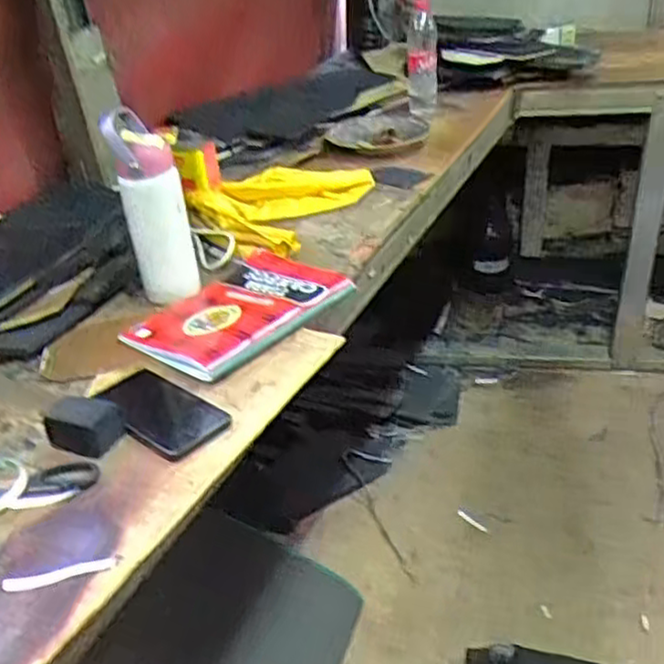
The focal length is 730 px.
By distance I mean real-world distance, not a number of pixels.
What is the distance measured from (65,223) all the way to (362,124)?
2.032 feet

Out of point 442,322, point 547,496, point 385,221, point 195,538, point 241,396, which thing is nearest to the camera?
point 241,396

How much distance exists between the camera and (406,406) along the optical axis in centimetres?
185.9

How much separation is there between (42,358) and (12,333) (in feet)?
0.176

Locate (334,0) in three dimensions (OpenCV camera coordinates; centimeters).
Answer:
(0.6, -83.7, 186.8)

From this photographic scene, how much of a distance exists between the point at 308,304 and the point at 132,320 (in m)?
0.226

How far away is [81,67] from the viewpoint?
1.167 metres

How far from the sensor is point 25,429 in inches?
30.39

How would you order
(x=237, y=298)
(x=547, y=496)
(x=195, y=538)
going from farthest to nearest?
(x=547, y=496)
(x=195, y=538)
(x=237, y=298)

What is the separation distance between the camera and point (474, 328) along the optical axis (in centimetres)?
212.5

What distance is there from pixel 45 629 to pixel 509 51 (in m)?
1.514

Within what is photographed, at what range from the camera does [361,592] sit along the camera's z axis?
1439mm

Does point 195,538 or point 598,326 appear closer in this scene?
point 195,538

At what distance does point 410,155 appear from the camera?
1400 millimetres

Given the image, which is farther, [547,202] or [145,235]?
[547,202]

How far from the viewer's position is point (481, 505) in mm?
1639

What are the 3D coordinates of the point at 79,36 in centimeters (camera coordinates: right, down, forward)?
(-38.8, -45.5, 114.6)

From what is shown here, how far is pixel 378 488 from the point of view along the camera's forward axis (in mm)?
1673

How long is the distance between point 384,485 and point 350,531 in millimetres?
166

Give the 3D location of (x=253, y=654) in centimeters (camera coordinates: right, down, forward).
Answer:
(-14.1, 57.6, 129.2)

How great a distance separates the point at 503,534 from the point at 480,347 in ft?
2.053

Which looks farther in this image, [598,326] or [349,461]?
[598,326]

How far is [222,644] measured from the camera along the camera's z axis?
1.284 m
